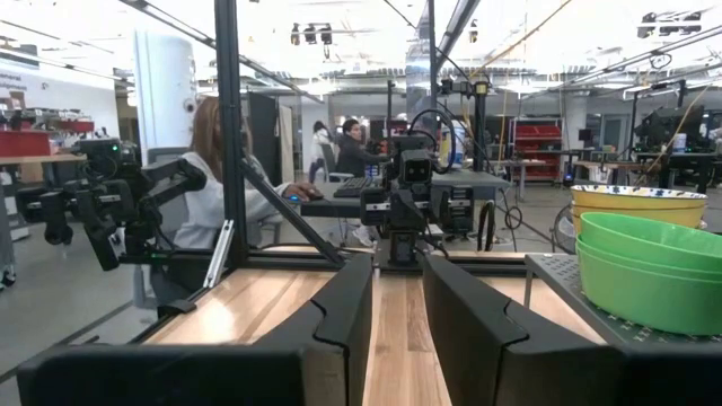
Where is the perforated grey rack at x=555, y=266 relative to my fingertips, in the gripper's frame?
right by 0.201 m, down by 0.148 m and forward by 0.259 m
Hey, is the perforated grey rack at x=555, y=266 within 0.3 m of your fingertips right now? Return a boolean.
false
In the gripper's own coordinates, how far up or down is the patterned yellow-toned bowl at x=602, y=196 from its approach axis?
down by 0.064 m
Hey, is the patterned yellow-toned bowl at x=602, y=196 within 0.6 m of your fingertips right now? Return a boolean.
true
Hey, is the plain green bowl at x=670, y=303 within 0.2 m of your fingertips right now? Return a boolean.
false
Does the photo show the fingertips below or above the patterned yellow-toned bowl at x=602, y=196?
below
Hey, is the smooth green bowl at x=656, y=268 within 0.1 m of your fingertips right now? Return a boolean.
false
